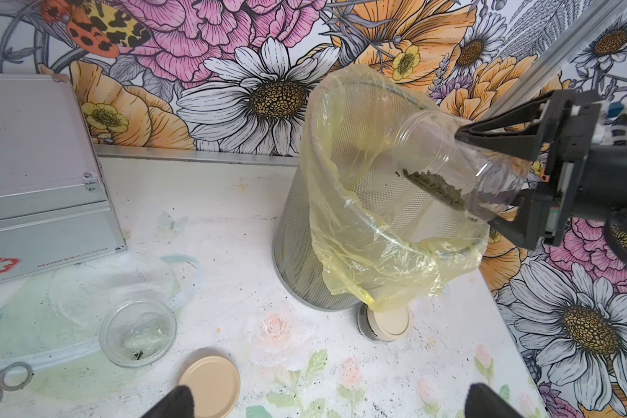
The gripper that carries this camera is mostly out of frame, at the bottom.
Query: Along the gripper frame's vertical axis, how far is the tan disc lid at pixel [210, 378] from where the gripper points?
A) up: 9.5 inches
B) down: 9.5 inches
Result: B
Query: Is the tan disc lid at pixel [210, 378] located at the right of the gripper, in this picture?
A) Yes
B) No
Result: B
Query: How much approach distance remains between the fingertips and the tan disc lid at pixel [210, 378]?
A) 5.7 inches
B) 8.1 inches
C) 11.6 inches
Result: B
